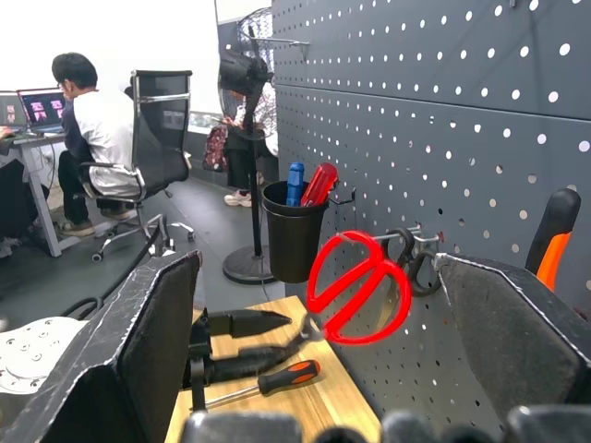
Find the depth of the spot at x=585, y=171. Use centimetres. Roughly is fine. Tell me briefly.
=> Depth: 19 centimetres.
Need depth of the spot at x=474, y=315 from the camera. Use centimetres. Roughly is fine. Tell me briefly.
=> Its depth is about 9 centimetres.
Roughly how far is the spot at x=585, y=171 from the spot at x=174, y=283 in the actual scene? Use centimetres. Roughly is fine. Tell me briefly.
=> Best guess: 21 centimetres.
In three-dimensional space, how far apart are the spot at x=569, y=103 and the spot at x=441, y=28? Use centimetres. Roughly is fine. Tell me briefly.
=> They're about 12 centimetres apart.
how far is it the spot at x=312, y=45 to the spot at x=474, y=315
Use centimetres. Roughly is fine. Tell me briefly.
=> roughly 48 centimetres
